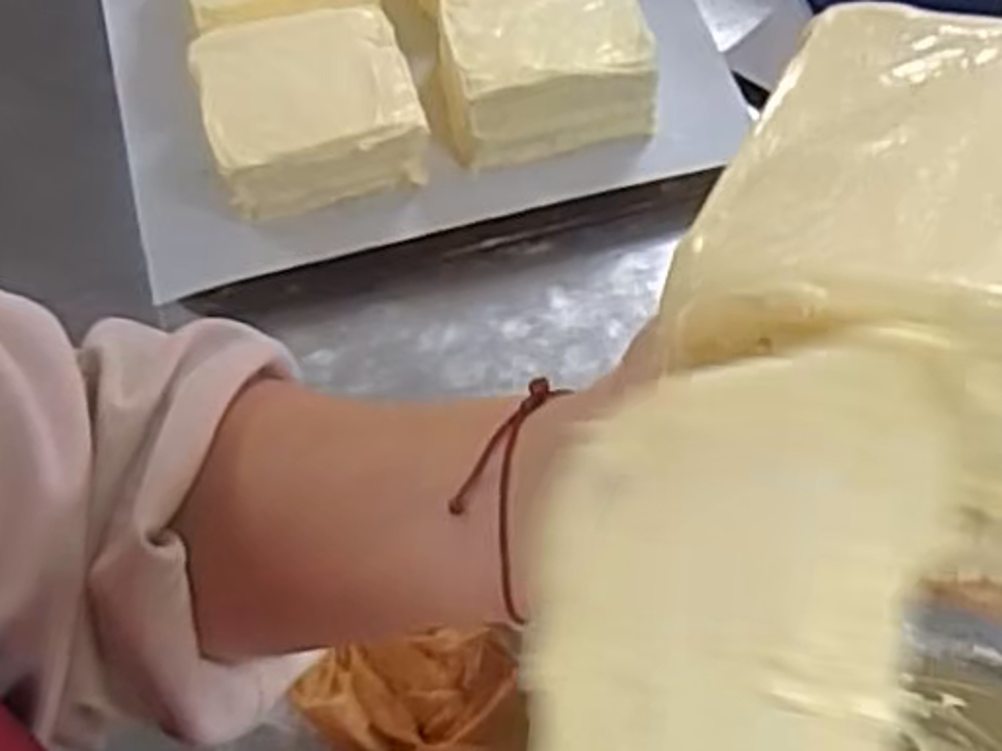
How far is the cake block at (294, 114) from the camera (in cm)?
77.4
